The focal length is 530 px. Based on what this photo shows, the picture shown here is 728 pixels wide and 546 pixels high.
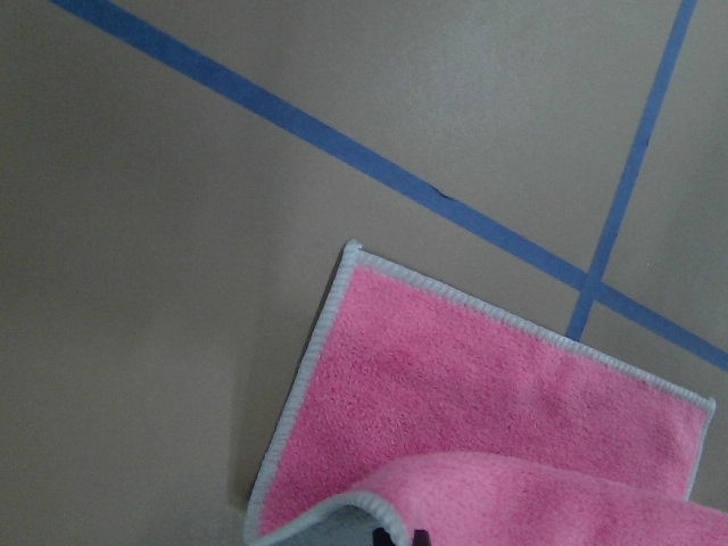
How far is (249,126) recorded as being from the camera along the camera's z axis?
207 mm

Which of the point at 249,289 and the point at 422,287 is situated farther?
the point at 422,287

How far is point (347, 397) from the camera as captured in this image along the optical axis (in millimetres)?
226

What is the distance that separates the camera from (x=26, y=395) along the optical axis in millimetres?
186

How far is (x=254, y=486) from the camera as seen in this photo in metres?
0.22

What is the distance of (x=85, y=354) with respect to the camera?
192 millimetres

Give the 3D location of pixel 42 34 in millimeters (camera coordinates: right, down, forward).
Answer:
(-111, -83, 181)

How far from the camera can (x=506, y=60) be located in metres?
0.25

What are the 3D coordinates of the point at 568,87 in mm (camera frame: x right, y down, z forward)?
(100, -93, 259)

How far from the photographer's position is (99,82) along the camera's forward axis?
188 mm

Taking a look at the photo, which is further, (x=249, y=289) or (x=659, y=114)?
(x=659, y=114)

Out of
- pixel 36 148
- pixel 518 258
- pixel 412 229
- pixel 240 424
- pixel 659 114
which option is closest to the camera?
pixel 36 148

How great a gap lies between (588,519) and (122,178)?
214mm

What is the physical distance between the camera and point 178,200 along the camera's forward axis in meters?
0.20

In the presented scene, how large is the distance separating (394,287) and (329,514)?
3.84 inches

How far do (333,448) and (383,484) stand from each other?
0.07 metres

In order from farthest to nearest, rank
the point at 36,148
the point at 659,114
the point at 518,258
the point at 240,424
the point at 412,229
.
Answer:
the point at 659,114
the point at 518,258
the point at 412,229
the point at 240,424
the point at 36,148

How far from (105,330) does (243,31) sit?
0.12 m

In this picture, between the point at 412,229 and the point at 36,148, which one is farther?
the point at 412,229

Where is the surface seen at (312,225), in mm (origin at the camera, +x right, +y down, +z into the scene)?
(-21, -20, 219)

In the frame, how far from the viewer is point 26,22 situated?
0.587 ft

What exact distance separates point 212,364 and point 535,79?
7.75 inches
